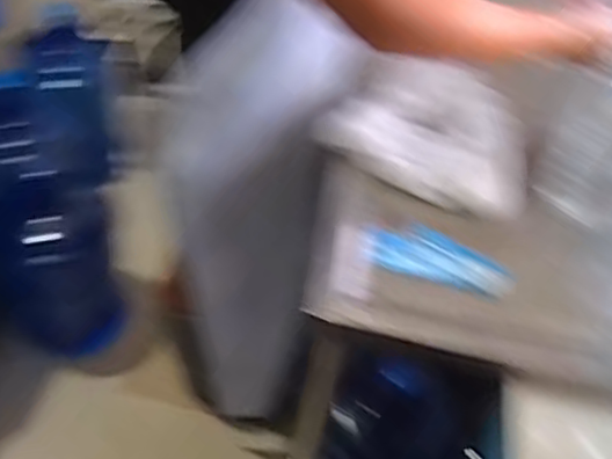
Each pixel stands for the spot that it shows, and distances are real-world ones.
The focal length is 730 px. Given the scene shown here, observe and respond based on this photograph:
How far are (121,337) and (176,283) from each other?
0.339 meters

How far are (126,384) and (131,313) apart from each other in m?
0.151

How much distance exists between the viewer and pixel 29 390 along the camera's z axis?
1522 millimetres

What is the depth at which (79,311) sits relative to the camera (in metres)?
1.538

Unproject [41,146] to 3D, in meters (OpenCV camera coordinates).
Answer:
(-0.578, -0.181, 1.560)

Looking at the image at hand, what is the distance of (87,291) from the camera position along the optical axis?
5.040 ft

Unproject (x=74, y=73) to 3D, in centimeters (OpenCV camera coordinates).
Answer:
(-53.3, -35.9, 165.1)

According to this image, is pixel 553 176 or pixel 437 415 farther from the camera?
pixel 437 415

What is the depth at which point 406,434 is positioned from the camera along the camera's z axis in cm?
112.2

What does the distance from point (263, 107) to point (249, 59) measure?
0.075 meters

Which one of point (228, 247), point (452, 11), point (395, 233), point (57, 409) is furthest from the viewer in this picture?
point (57, 409)

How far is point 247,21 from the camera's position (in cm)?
80.9

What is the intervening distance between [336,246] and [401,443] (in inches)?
19.09

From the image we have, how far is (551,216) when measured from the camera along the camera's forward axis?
32.07 inches

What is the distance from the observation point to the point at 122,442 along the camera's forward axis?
1.519m

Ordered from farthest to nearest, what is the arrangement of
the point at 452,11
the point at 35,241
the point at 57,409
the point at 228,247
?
1. the point at 57,409
2. the point at 35,241
3. the point at 228,247
4. the point at 452,11

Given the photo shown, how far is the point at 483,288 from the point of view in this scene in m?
0.756

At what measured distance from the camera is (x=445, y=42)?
2.375 ft

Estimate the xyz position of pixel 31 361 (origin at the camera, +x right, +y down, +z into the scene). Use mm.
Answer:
(-586, 281, 1526)

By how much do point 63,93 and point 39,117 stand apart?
0.093 metres

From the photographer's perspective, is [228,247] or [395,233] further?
[228,247]

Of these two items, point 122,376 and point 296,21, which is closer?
point 296,21

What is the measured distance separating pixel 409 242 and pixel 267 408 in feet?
2.311
